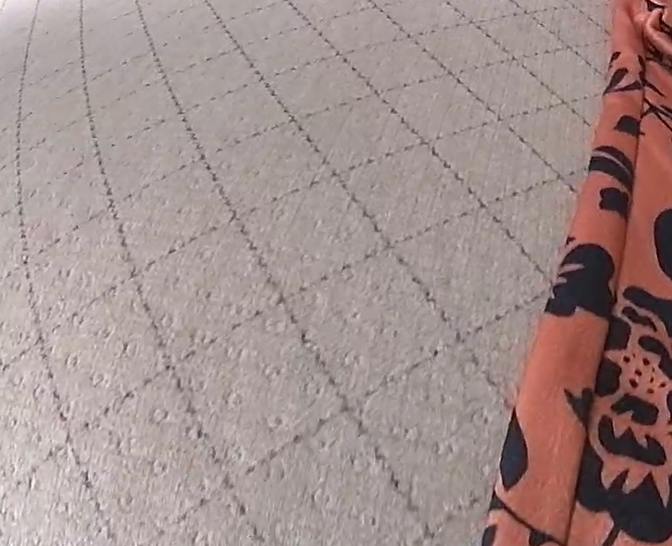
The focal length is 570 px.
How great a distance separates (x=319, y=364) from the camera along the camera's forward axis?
143 mm

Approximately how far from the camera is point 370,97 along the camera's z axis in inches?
8.44

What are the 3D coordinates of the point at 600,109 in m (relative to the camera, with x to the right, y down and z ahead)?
(0.103, -0.074, 0.215)

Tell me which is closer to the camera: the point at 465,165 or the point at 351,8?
the point at 465,165

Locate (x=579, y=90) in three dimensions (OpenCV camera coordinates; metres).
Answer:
(0.096, -0.084, 0.222)

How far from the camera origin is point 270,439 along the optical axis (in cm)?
13.2

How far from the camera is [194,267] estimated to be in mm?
165

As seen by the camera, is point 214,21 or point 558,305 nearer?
point 558,305

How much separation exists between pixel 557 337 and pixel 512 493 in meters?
0.042

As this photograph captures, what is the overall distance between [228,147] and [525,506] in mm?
152

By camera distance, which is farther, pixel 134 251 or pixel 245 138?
pixel 245 138

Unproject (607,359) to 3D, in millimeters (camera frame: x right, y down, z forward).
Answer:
(68, 20, 132)

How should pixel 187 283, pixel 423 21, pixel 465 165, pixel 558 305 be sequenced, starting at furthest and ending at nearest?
pixel 423 21, pixel 465 165, pixel 187 283, pixel 558 305

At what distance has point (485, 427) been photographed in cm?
12.9

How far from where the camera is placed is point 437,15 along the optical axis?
259 mm

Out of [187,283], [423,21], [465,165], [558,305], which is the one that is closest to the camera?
[558,305]

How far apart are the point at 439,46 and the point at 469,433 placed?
180 mm

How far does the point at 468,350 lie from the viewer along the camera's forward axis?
142 millimetres

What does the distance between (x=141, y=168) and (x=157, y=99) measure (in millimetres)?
46

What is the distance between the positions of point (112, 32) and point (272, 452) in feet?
0.863

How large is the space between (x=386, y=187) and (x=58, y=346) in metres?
0.110

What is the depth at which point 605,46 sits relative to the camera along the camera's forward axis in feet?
0.817

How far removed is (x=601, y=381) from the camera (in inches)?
5.08
